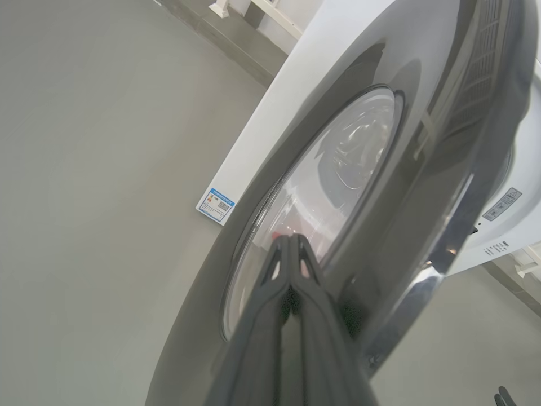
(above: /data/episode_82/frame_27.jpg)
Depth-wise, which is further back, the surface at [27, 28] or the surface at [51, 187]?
The surface at [27, 28].
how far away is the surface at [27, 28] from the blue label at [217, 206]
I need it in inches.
32.0 inches.
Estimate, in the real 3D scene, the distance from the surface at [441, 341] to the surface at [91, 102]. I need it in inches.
62.7 inches.
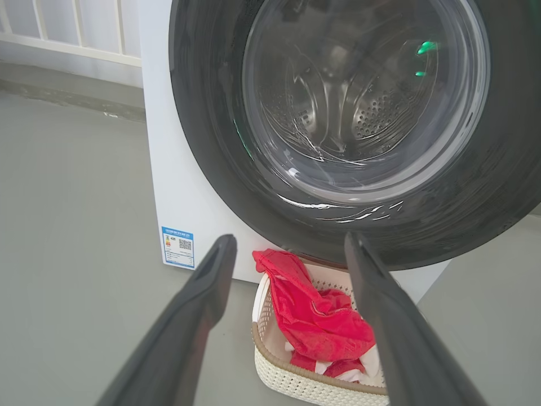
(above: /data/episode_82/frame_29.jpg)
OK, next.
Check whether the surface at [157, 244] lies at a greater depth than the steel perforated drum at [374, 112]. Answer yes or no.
Yes.
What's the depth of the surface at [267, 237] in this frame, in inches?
18.1 inches.
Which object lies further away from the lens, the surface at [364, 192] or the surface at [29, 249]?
The surface at [29, 249].
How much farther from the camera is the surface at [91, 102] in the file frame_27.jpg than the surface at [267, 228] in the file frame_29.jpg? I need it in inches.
13.9 inches.
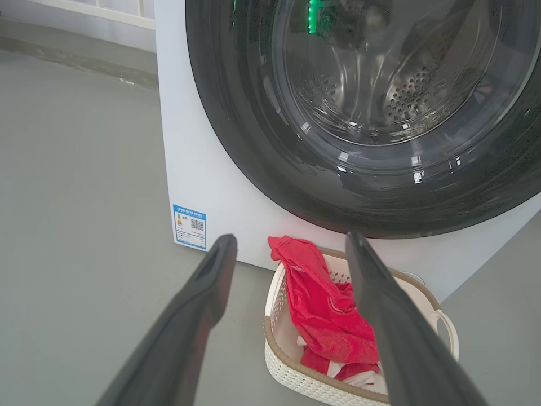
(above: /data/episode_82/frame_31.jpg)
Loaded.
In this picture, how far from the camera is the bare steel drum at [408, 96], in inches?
13.4 inches.
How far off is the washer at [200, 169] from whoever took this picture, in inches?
18.0 inches.
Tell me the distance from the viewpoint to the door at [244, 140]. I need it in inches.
14.6 inches.
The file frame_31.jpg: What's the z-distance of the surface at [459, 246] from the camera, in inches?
17.0 inches.
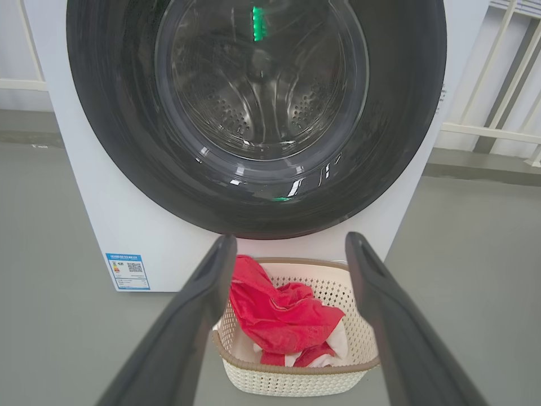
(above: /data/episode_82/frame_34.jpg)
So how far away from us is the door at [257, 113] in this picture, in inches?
17.1 inches.
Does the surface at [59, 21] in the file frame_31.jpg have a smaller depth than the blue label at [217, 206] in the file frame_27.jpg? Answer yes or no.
No.
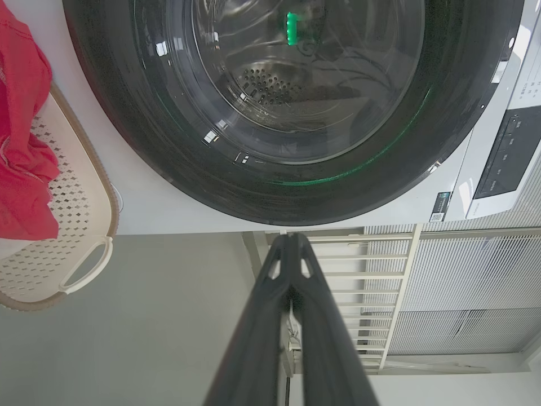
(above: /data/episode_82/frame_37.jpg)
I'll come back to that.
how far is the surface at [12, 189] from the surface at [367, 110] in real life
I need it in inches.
16.9 inches.
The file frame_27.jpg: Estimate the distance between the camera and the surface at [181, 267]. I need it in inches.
27.9 inches.
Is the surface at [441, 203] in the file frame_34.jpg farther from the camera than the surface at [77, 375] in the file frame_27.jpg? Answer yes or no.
Yes.
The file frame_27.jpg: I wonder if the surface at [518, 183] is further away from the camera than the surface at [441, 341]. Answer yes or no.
No.
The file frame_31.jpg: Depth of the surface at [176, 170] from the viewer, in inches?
18.5 inches.
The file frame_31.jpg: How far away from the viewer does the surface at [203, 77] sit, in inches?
13.1 inches.
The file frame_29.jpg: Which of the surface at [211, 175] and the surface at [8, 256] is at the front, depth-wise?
The surface at [211, 175].
